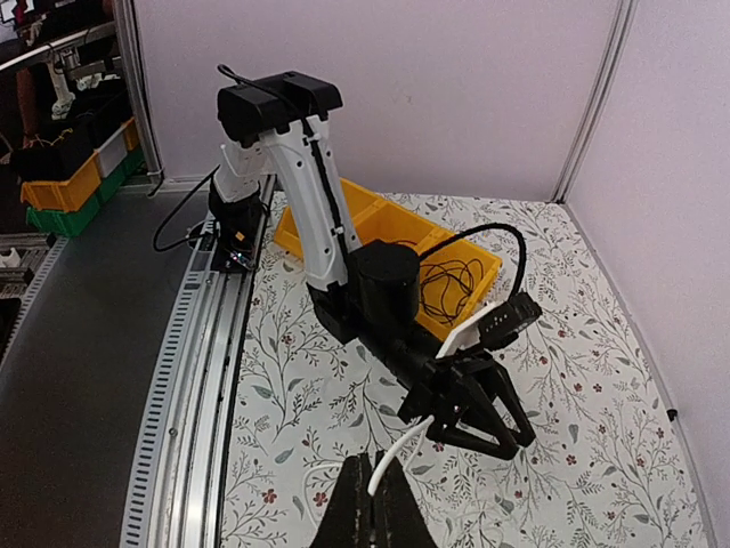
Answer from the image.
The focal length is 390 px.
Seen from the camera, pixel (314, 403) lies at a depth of 51 centimeters.
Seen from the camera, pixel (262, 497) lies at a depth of 41 centimeters.
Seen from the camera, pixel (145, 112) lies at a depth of 72 centimeters.
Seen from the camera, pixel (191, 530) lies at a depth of 37 centimeters.
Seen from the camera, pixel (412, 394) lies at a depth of 32 centimeters.
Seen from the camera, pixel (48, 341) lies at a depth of 51 centimeters.
